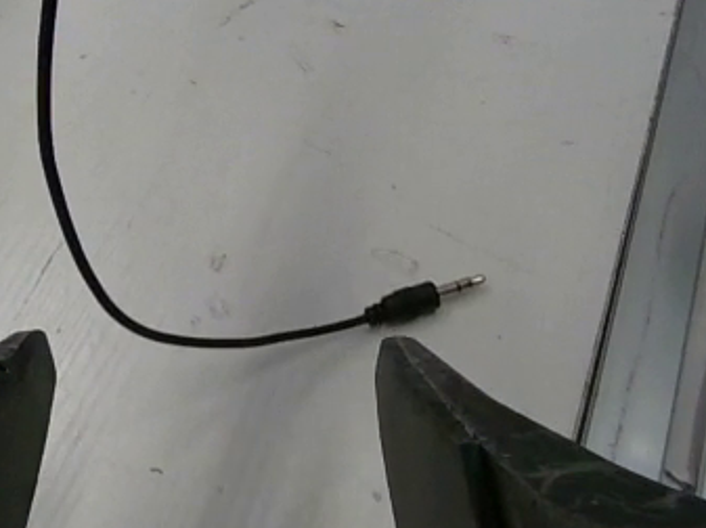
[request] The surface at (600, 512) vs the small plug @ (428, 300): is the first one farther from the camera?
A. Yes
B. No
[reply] B
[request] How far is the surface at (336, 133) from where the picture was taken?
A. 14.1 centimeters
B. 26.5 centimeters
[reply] B
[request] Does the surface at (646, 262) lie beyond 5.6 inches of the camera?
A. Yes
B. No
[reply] A
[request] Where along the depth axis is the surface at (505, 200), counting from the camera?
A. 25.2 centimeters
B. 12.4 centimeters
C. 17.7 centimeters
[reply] A
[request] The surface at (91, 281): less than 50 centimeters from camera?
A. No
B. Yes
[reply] B
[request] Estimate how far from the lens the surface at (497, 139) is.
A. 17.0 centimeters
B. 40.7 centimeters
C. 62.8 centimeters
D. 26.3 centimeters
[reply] D
